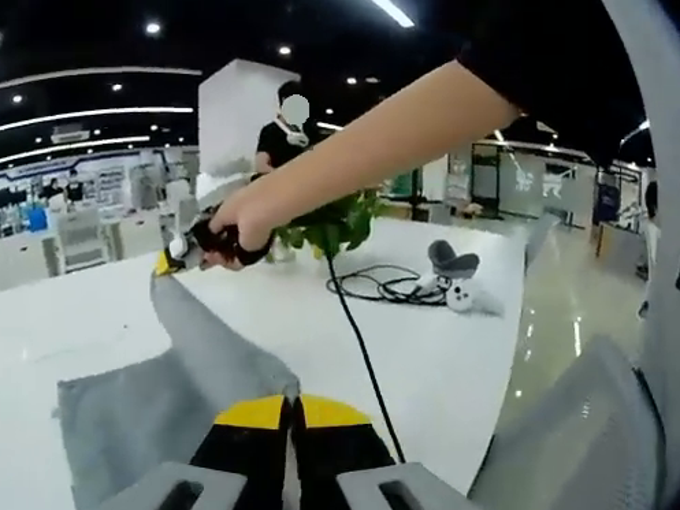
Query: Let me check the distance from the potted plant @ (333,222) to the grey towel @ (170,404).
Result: About 54.7 cm, straight-line.
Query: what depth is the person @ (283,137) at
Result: I'd estimate 161.9 cm.
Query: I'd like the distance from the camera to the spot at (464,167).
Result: I'd estimate 591.3 cm.
